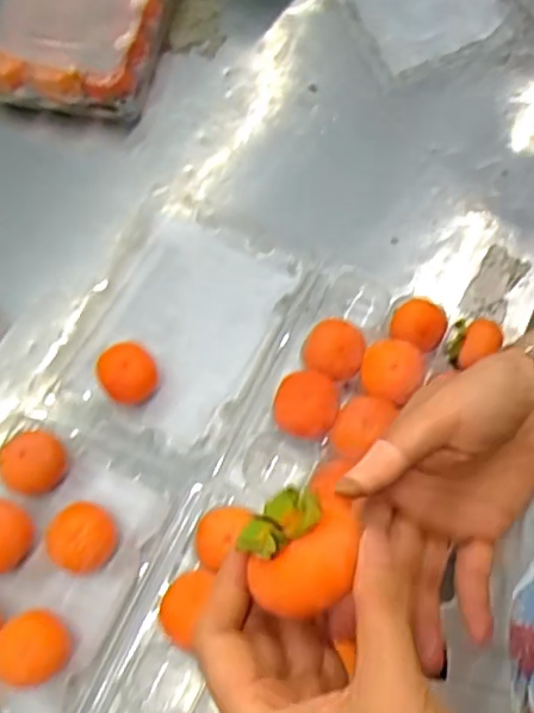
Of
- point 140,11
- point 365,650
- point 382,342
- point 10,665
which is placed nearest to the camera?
point 365,650

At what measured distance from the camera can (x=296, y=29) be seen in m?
0.75

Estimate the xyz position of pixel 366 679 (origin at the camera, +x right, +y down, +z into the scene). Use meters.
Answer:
(0.034, 0.111, 0.224)

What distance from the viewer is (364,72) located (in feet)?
2.35

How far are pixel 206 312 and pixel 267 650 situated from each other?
376 millimetres

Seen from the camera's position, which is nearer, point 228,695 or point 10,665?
point 228,695

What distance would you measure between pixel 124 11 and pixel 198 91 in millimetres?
105

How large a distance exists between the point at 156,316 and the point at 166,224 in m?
0.10

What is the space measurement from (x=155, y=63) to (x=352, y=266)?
1.104 feet

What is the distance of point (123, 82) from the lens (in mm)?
677

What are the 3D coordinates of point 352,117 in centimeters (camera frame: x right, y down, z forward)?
(9.0, -25.0, 70.0)

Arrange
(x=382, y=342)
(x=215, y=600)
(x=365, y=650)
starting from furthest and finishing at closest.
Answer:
(x=382, y=342), (x=215, y=600), (x=365, y=650)

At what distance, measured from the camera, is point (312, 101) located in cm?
71.4

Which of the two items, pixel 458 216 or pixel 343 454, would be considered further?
pixel 458 216

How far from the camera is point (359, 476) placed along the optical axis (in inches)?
11.75

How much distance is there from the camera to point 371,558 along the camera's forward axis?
254 millimetres

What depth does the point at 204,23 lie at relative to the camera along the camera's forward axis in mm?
770

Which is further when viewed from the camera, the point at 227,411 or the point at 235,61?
the point at 235,61

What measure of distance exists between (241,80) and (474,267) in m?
0.33

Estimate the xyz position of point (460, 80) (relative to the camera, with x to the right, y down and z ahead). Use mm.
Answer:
(206, -292, 704)

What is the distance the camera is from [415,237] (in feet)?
2.08

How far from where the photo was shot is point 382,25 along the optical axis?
0.73m

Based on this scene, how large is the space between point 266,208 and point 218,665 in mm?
465
